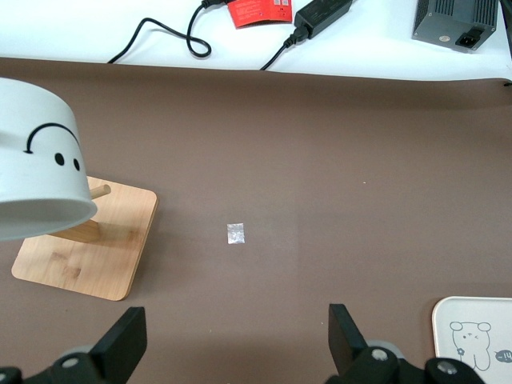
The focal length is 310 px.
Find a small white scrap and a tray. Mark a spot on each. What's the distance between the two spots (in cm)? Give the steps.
Small white scrap: at (236, 234), depth ≈ 46.0 cm
Tray: at (476, 340), depth ≈ 43.4 cm
Difference across the image ≈ 37.1 cm
Depth difference = 46.0 − 43.4 = 2.6 cm
Straight-line distance = √(difference across the image² + depth difference²) = √(37.1² + 2.6²) = 37.2 cm
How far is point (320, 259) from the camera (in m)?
0.46
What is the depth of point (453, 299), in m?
0.45
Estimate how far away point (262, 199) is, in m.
0.48
